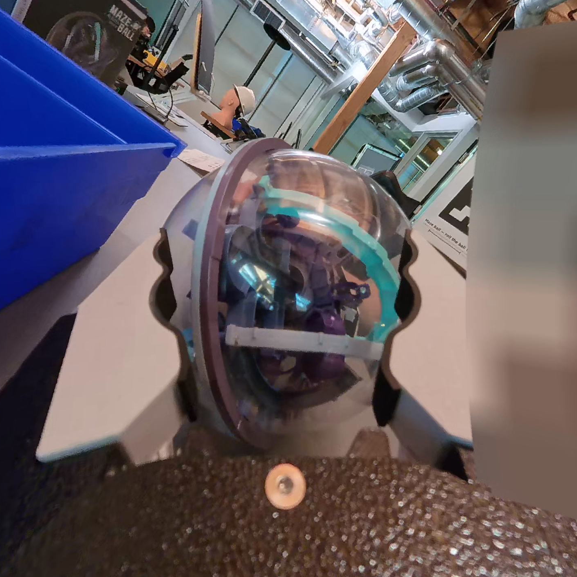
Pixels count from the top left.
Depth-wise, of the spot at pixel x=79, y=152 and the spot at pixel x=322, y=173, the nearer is the spot at pixel x=79, y=152.
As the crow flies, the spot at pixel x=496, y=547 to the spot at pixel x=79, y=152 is 132 millimetres.
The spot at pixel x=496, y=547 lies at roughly 47 millimetres from the camera.
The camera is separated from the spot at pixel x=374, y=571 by 45 millimetres.
